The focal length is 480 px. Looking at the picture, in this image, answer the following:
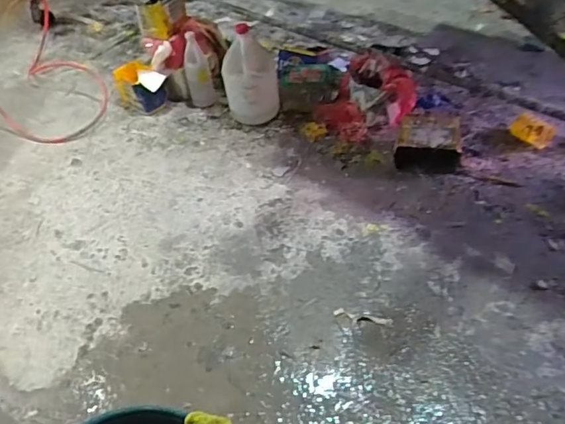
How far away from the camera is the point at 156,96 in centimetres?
166.3

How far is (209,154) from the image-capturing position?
4.974 ft

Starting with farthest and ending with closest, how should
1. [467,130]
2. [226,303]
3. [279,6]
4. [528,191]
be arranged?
1. [279,6]
2. [467,130]
3. [528,191]
4. [226,303]

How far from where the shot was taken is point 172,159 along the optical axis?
59.61 inches

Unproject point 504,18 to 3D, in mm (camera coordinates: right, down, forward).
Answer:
(899, -782, 1953)

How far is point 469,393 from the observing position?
94.6cm

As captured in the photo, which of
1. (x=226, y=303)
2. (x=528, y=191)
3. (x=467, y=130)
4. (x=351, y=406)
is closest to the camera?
(x=351, y=406)

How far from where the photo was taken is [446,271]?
1.143 meters

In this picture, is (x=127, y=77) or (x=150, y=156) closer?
(x=150, y=156)

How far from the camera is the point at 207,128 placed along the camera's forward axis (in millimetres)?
1605

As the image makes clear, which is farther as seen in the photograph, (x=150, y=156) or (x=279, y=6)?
(x=279, y=6)

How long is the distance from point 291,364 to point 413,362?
0.253 meters

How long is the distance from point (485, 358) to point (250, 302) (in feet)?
1.714

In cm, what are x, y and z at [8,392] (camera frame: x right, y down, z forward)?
(-57.4, 37.8, 101.0)

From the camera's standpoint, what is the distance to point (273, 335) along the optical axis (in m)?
1.063

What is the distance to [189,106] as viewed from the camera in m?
1.702

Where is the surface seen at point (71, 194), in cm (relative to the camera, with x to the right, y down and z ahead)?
(-62.2, -5.2, 141.9)

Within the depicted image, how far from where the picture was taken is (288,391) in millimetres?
966

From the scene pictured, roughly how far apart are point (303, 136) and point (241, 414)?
88.4 cm

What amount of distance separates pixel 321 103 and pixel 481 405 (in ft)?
3.337

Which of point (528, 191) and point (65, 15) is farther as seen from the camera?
point (65, 15)

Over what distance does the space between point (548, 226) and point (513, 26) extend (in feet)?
3.608

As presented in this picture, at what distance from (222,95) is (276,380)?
1.056 meters
